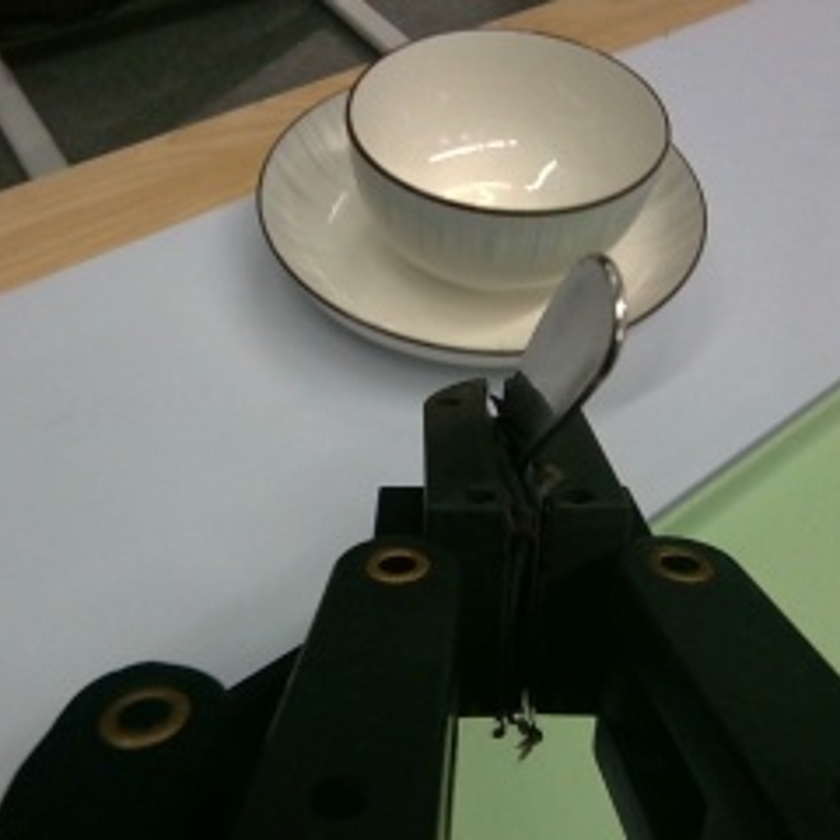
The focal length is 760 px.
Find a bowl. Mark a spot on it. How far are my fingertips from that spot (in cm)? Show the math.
Where the fingertips would meet: at (492, 464), depth ≈ 11.2 cm
Bowl: at (509, 131), depth ≈ 31.6 cm
Ahead = object depth − fingertip depth = 31.6 − 11.2 = 20.4 cm
Right of the fingertips ≈ 2.7 cm
Down from the fingertips ≈ -12.7 cm
Total distance = √(ahead² + right² + down²) = √(20.4² + 2.7² + (-12.7)²) = 24.2 cm
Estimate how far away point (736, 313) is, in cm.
31.5
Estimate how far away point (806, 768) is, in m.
0.051
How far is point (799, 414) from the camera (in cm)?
28.6
